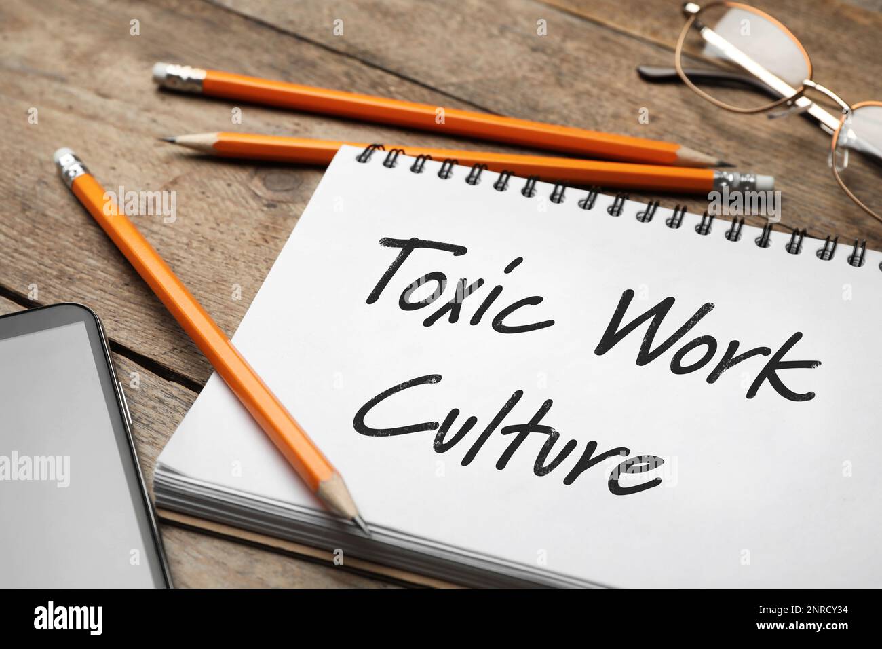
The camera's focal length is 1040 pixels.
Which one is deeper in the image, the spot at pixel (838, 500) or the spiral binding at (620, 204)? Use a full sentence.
For the spiral binding at (620, 204) versus the spot at pixel (838, 500), the deeper object is the spiral binding at (620, 204).
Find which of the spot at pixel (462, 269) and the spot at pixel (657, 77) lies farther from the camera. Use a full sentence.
Of the pair the spot at pixel (462, 269) and the spot at pixel (657, 77), the one farther out is the spot at pixel (657, 77).
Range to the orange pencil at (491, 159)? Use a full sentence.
The range from the camera to the orange pencil at (491, 159) is 316 mm.
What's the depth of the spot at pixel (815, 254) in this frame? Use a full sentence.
Relative to the camera, the spot at pixel (815, 254) sits at a depth of 290 mm.
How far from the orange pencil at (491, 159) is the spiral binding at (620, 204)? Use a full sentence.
Taking depth into account, the spiral binding at (620, 204) and the orange pencil at (491, 159) are 43 mm apart.
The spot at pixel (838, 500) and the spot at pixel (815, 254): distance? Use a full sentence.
The distance of the spot at pixel (838, 500) from the spot at pixel (815, 254) is about 72 mm.
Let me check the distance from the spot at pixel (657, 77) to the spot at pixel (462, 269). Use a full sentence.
A straight line from the spot at pixel (657, 77) to the spot at pixel (462, 269) would be 112 mm long.
